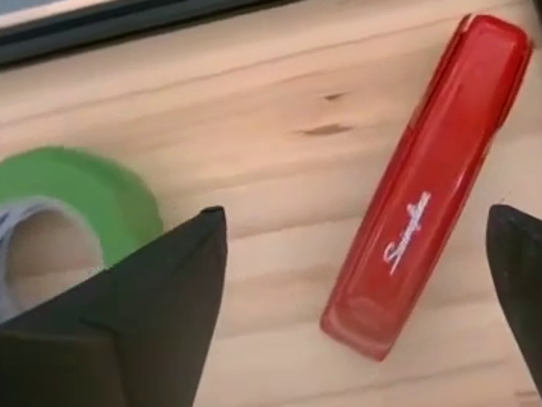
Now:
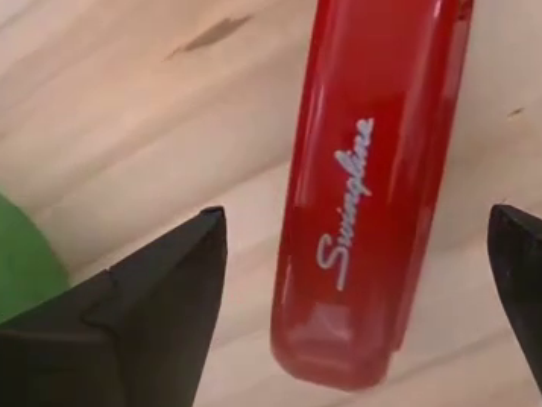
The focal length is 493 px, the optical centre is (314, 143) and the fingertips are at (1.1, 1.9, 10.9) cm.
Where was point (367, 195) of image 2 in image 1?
[417, 230]
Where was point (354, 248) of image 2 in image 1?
[404, 255]
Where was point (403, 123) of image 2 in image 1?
[445, 202]
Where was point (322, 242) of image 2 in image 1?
[389, 247]
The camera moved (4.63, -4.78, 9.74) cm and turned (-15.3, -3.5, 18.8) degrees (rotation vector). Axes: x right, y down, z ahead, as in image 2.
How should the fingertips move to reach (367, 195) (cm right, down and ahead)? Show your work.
In image 1: (417, 230)
Lens distortion: small
With the camera's turn undone = (417, 230) rotated by (15.3, 3.5, -18.8) degrees = (450, 57)
Parallax in y = 57 - 195 = -138 px
Pixels from centre = 57 - 143 = -86 px
Depth = (focal length * move down - pixels from centre * move ahead) / parallax = (493 * (-4.78) - (-86) * 9.74) / (-138) = (-2356.54 - (-837.64)) / (-138) = -1518.9 / (-138) = 11.0 cm
Right of the camera = (x - centre x) * depth / focal length = (367 - 314) * 11.0 / 493 = 1.2 cm
Down from the camera = (y - centre y) * depth / focal length = (195 - 143) * 11.0 / 493 = 1.2 cm
From the fingertips = (right, down, depth) - fingertips = (1.2, 1.2, 11.0) - (1.1, 1.9, 10.9) = (0.1, -0.7, 0.1) cm
Would the fingertips close on that exact spot? yes
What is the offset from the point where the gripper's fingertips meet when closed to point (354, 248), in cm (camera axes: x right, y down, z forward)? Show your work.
In image 1: (404, 255)
Lens distortion: small
With the camera's turn undone = (404, 255) rotated by (15.3, 3.5, -18.8) degrees = (443, 85)
Parallax in y = 85 - 248 = -163 px
Pixels from centre = 85 - 143 = -58 px
Depth = (focal length * move down - pixels from centre * move ahead) / parallax = (493 * (-4.78) - (-58) * 9.74) / (-163) = (-2356.54 - (-564.92)) / (-163) = -1791.62 / (-163) = 11.0 cm
Right of the camera = (x - centre x) * depth / focal length = (354 - 314) * 11.0 / 493 = 0.9 cm
Down from the camera = (y - centre y) * depth / focal length = (248 - 143) * 11.0 / 493 = 2.3 cm
From the fingertips = (right, down, depth) - fingertips = (0.9, 2.3, 11.0) - (1.1, 1.9, 10.9) = (-0.2, 0.4, 0.1) cm
Would the fingertips close on that exact spot? yes
